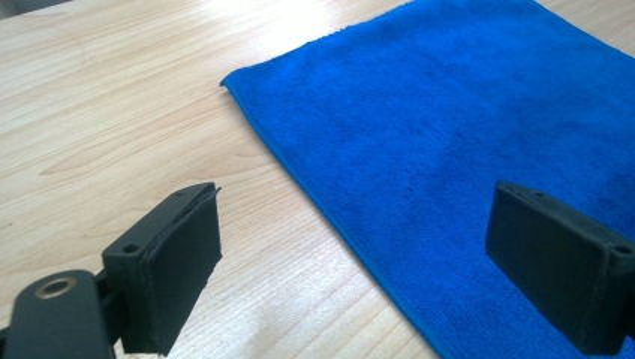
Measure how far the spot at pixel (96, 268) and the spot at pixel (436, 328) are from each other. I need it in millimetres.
170 mm.
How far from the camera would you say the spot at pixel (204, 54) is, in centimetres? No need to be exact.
26 cm.
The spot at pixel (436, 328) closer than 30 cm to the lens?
Yes.
